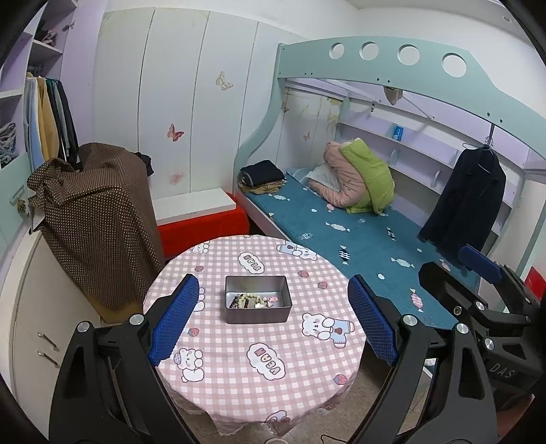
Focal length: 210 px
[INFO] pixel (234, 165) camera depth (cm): 168
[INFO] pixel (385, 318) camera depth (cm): 7
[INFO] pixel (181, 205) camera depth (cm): 140
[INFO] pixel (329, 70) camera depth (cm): 99
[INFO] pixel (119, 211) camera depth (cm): 63
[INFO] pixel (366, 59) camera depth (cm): 78
